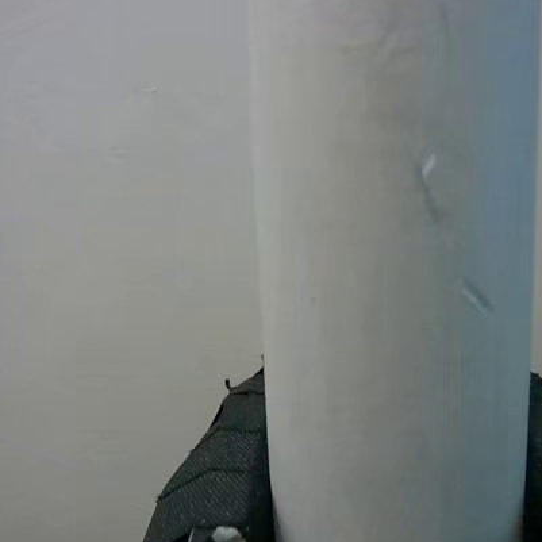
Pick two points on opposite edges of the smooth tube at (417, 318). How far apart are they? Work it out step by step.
Real size: about 3.0 cm
Edge pixels: (264, 318), (530, 318)
Size in the image = 530 - 264 = 266 px
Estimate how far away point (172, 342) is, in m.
0.34
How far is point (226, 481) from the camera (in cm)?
6.6
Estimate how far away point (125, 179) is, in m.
0.31
